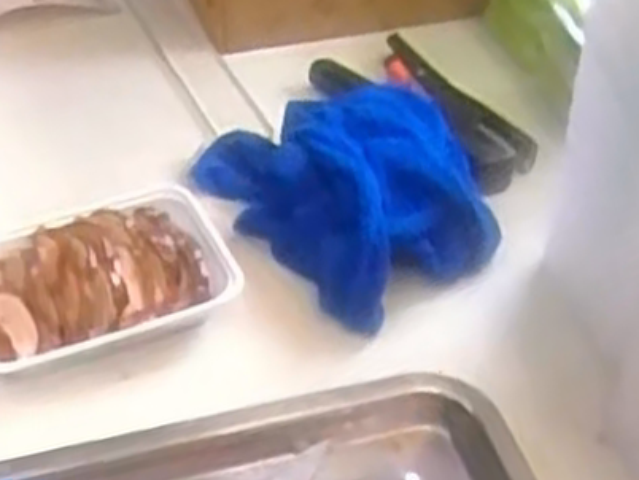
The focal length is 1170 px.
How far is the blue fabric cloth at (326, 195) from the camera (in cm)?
75.1
